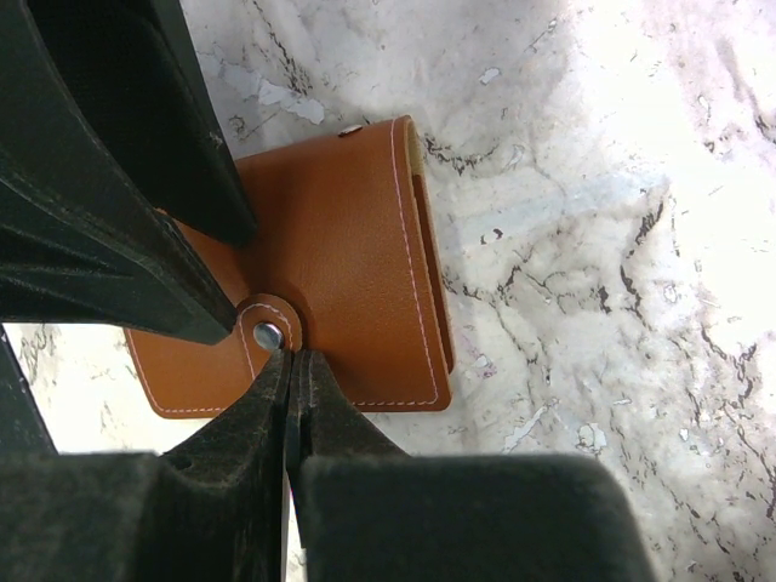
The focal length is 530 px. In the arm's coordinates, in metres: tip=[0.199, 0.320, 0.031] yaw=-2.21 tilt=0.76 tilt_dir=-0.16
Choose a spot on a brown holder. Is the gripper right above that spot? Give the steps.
Brown holder: at (334, 275)
Spot straight below the gripper: (324, 339)
Error right in the image: about 0.010 m
Error up in the image: about 0.025 m
Image right, in the arm's axes = (cos(yaw), sin(yaw)) = (cos(-2.21), sin(-2.21)) = (-0.597, -0.803)
Image up, in the arm's axes = (-sin(yaw), cos(yaw)) = (0.803, -0.597)
Move = error right * image right + error up * image up = 0.010 * (-0.597, -0.803) + 0.025 * (0.803, -0.597) = (0.014, -0.023) m
Goal = tip + move = (0.199, 0.320) + (0.014, -0.023) = (0.213, 0.297) m
Distance to move = sqrt(0.014^2 + (-0.023)^2) = 0.027 m
Lined up (within 0.02 m)? 0.027 >= 0.02, so no
